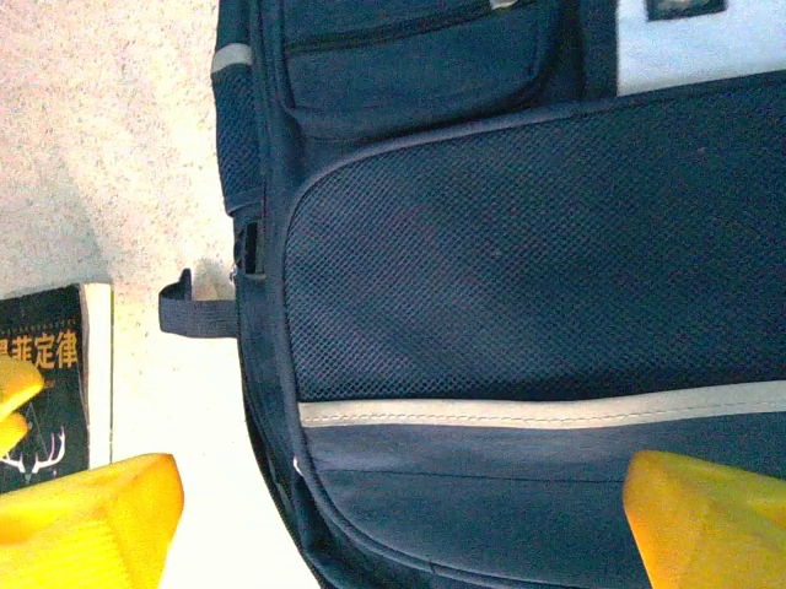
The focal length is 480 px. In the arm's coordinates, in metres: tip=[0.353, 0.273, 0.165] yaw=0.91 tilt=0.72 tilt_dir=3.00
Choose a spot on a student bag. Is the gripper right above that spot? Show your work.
Student bag: at (516, 282)
Spot straight below the gripper: (492, 430)
Gap right in the picture ~ 0.011 m
Gap up in the picture ~ 0.050 m
Picture right, in the arm's axes = (cos(yaw), sin(yaw)) = (cos(0.91), sin(0.91)) = (0.614, 0.790)
Picture up, in the arm's axes = (-sin(yaw), cos(yaw)) = (-0.790, 0.614)
Move = gap right * picture right + gap up * picture up = 0.011 * (0.614, 0.790) + 0.050 * (-0.790, 0.614) = (-0.033, 0.039) m
Target = tip + move = (0.353, 0.273) + (-0.033, 0.039) = (0.320, 0.312) m
Distance to move = sqrt((-0.033)**2 + 0.039**2) = 0.051 m
Lined up (within 0.02 m)? 0.051 >= 0.02, so no
